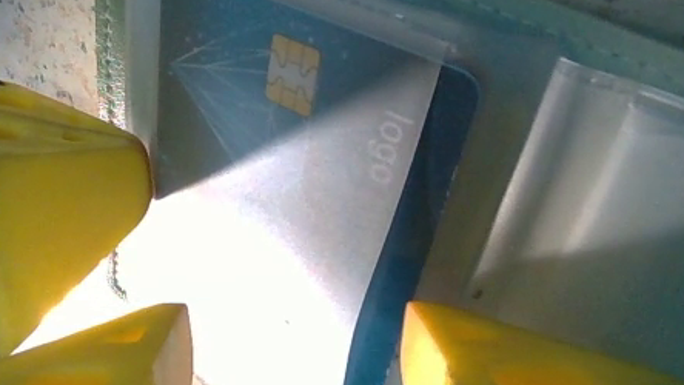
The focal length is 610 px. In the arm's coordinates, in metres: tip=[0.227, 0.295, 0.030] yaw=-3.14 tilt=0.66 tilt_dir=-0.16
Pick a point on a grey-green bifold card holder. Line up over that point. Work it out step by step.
Grey-green bifold card holder: at (379, 127)
Going straight down, the gripper lands at: (333, 298)
Gap right in the picture: about 0.007 m
Gap up in the picture: about 0.032 m
Picture right, in the arm's axes = (cos(yaw), sin(yaw)) = (cos(-3.14), sin(-3.14)) = (-1.000, -0.002)
Picture up, in the arm's axes = (-sin(yaw), cos(yaw)) = (0.002, -1.000)
Move = gap right * picture right + gap up * picture up = 0.007 * (-1.000, -0.002) + 0.032 * (0.002, -1.000) = (-0.007, -0.032) m
Goal = tip + move = (0.227, 0.295) + (-0.007, -0.032) = (0.220, 0.263) m
Distance to move = sqrt((-0.007)^2 + (-0.032)^2) = 0.033 m
Lined up to begin with (within 0.02 m)? 0.033 >= 0.02, so no
